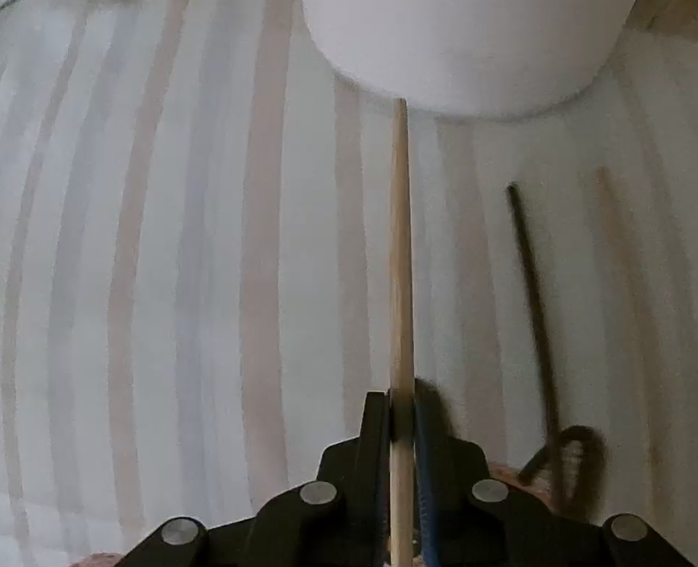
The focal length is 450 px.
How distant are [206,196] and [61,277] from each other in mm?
84

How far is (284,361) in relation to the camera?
16.2 centimetres

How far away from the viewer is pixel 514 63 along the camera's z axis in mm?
141

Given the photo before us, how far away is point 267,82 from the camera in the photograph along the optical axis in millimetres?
190

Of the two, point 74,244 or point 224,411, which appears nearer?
point 224,411

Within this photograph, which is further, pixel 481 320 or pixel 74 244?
pixel 74 244

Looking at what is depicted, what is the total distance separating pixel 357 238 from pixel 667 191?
0.466 ft

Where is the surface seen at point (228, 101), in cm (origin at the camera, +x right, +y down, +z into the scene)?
(-5.7, -8.4, 19.0)

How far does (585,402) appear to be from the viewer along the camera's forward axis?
147 millimetres

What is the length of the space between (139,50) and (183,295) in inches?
5.80

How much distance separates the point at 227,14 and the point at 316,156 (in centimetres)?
11.0

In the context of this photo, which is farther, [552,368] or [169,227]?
[169,227]

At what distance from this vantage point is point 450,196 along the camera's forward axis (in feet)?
0.555

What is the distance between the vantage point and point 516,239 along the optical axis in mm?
163

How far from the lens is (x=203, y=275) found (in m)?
0.173

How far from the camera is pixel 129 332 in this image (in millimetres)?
171

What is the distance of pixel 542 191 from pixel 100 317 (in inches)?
7.68

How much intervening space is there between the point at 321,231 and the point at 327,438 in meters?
0.078

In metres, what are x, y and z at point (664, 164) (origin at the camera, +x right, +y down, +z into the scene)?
(0.144, -0.056, 0.163)

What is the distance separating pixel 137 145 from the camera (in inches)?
7.50

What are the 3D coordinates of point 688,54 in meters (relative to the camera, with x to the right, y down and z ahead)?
(0.189, -0.134, 0.174)
